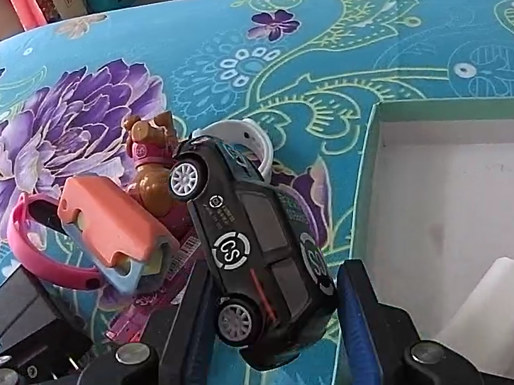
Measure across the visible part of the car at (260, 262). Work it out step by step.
Actual size ≈ 6.6 cm
Edges: (220, 139), (292, 359)
Size in the image = √((292 - 220)² + (359 - 139)²) = 231 px
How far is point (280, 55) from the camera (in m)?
0.312
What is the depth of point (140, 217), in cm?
18.8
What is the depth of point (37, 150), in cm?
31.2
